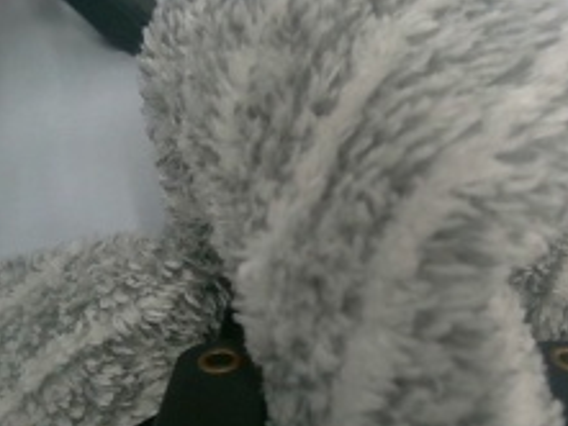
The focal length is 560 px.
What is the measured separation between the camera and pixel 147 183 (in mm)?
156

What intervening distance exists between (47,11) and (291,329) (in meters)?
0.167

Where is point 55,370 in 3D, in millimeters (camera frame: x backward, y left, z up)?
(-94, 38, -26)

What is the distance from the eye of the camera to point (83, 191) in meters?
0.157

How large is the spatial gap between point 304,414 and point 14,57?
165 millimetres

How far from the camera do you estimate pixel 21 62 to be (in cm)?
18.2

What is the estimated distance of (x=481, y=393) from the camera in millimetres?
57

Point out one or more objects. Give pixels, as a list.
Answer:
- fluffy grey-and-white striped towel [386,239]

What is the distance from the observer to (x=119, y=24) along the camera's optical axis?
0.172 m

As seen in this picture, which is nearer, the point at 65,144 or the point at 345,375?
the point at 345,375

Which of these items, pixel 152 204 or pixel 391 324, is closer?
pixel 391 324

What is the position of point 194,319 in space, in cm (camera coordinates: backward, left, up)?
(-9.8, 1.6, -1.9)

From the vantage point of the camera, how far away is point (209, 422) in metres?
0.065

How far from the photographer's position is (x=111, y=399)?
9.3 cm

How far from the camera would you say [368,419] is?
60 millimetres

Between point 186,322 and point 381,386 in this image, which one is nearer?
point 381,386

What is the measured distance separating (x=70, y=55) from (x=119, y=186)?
0.054m

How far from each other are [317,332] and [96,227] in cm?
10.1
